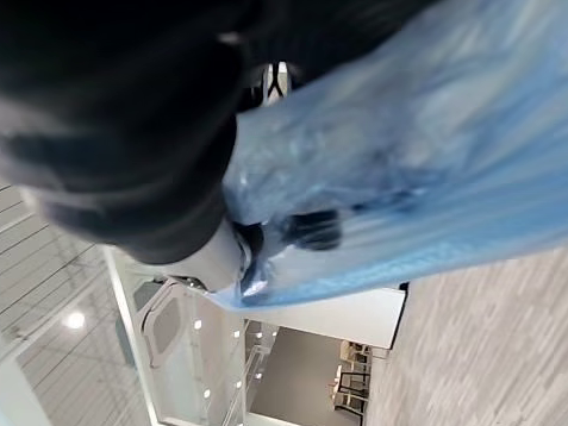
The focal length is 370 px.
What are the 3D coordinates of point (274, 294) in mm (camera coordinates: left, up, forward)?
(3, -25, 116)

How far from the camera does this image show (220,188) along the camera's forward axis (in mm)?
70

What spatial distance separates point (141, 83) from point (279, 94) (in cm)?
3.3

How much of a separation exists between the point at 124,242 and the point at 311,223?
51 millimetres

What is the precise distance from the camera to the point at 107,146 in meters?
0.049

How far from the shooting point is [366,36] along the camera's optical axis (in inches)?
2.77

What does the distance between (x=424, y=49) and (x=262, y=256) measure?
0.071 m

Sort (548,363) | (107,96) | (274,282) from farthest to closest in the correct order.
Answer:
(548,363)
(274,282)
(107,96)

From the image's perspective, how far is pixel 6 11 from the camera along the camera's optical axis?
0.111 ft

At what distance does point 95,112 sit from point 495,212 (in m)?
0.082

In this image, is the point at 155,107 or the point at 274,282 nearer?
the point at 155,107

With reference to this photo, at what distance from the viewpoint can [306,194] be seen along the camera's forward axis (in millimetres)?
89

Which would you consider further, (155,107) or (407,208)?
(407,208)

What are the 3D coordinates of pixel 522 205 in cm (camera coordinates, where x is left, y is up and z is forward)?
(-4.9, 0.1, 8.8)

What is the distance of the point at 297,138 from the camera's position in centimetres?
8.0

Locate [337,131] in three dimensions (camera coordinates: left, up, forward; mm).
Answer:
(-10, 16, 79)

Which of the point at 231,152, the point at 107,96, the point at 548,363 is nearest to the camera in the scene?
the point at 107,96

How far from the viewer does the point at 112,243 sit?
2.41 inches

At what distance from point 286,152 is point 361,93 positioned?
18 mm

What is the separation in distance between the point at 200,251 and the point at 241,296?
0.037m

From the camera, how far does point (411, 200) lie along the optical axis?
8.8cm

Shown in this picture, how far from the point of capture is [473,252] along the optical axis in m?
0.095

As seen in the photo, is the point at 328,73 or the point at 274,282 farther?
the point at 274,282
